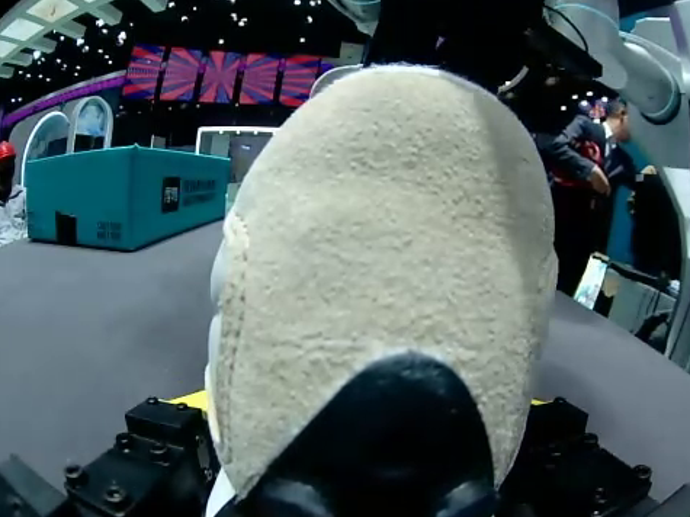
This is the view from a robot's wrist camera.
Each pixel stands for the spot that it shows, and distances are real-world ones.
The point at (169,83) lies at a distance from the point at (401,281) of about 5836 mm.
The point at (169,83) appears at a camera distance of 3997 mm.
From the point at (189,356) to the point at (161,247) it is 296 mm.
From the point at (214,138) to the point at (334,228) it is 5261 mm.
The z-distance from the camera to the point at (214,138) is 4433 mm.
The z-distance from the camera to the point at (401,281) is 47 mm.
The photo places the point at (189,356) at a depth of 159 mm.
